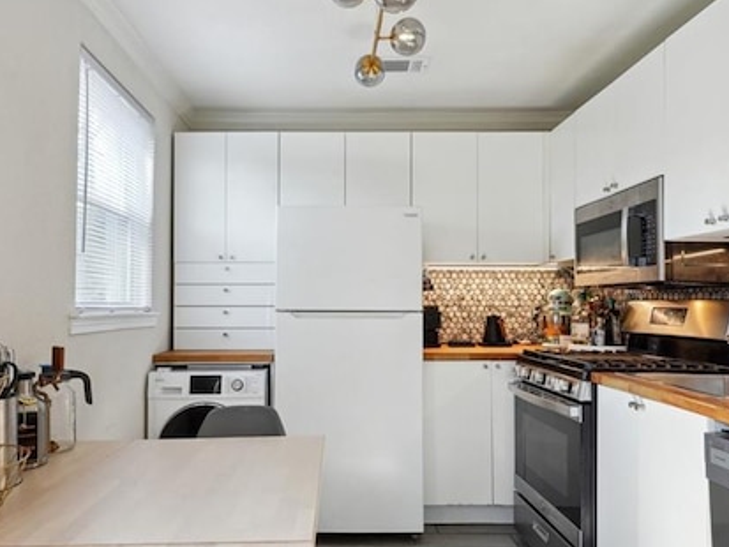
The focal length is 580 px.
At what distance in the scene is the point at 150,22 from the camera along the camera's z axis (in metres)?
2.66

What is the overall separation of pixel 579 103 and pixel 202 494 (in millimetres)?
3514

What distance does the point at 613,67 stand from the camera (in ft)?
10.8

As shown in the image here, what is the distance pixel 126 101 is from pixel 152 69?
1.19 ft

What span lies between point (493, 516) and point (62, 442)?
246 centimetres

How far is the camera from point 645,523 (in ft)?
6.75

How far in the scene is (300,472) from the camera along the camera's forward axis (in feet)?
5.07

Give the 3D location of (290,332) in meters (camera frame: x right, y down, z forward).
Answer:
(-0.41, 0.33, 3.16)

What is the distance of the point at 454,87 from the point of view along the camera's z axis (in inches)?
139

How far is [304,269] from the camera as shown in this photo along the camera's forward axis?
125 inches

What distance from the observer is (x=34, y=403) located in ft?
5.14

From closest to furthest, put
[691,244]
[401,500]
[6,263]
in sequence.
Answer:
[6,263] → [691,244] → [401,500]

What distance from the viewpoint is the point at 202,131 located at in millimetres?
3991

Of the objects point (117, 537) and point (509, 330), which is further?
point (509, 330)

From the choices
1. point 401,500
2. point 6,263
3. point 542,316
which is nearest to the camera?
point 6,263

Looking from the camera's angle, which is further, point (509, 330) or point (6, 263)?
point (509, 330)

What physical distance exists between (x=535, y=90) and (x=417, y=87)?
737mm

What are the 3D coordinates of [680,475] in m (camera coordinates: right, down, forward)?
(0.99, 0.64, 1.87)

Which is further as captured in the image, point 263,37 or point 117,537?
point 263,37

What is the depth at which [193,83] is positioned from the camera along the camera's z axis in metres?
3.44

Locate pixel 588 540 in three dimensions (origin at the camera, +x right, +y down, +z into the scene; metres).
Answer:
(0.91, 1.09, 2.41)

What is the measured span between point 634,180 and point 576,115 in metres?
0.79

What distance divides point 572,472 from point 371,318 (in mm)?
1236
